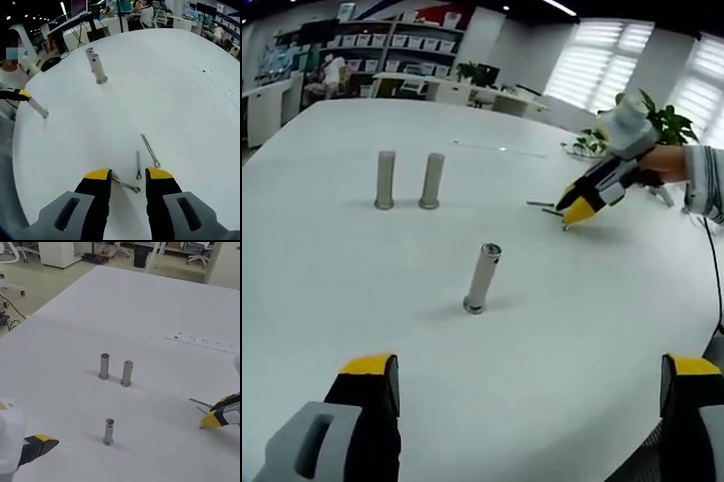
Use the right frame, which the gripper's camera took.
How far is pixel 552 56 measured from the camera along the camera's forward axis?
337.7 cm

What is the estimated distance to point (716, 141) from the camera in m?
1.335

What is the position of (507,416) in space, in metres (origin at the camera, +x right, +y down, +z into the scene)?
(0.011, 0.116, 0.128)

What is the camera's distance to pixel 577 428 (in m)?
0.124

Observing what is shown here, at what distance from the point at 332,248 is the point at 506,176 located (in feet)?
1.054

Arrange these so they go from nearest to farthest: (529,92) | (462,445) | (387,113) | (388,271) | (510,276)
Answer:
(462,445)
(388,271)
(510,276)
(387,113)
(529,92)

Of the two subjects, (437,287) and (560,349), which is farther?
(437,287)

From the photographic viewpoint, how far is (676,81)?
1.555 m

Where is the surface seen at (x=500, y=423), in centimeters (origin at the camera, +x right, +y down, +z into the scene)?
(0.5, 11.8, 12.4)

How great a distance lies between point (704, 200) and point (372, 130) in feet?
2.086

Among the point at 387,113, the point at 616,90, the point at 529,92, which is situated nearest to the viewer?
the point at 387,113

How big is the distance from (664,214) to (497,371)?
0.750 metres

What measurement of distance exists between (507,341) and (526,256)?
111 mm

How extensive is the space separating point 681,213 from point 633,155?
791 mm

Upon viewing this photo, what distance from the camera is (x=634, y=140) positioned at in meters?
0.234

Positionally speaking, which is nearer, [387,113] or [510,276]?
[510,276]

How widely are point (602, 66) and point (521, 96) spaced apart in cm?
136.0

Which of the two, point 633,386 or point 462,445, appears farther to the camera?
point 633,386

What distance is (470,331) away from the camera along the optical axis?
0.583ft

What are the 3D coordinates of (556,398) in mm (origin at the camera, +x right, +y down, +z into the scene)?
(50, 116, 143)

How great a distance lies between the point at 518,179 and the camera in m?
0.436

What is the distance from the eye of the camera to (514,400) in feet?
0.456

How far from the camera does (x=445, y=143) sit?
49.9 cm
